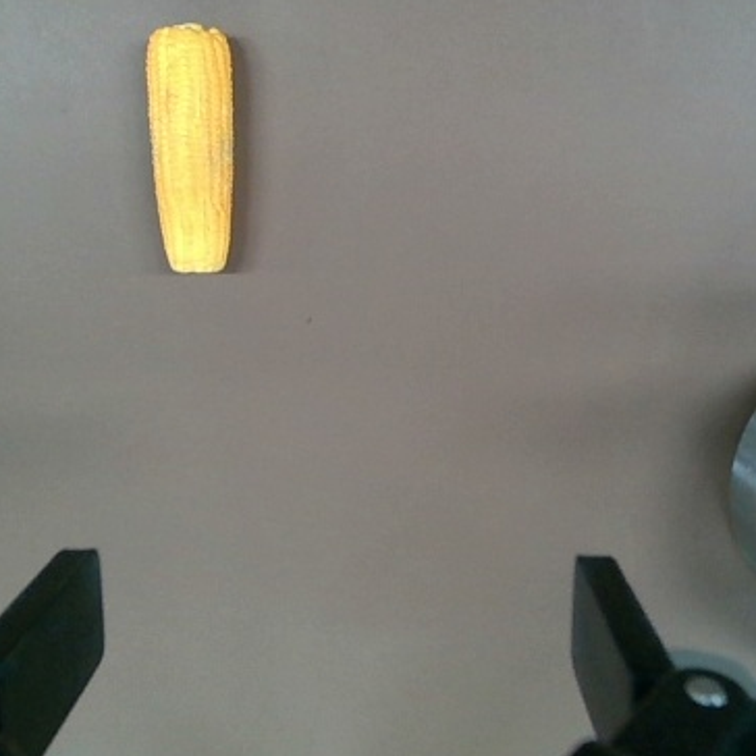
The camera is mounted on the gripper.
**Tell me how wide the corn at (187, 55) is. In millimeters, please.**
About 48 mm, judging by the image.

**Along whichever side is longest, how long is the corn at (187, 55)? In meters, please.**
It comes to about 0.152 m.

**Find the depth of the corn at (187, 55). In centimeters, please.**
Roughly 48.3 cm from the viewpoint.

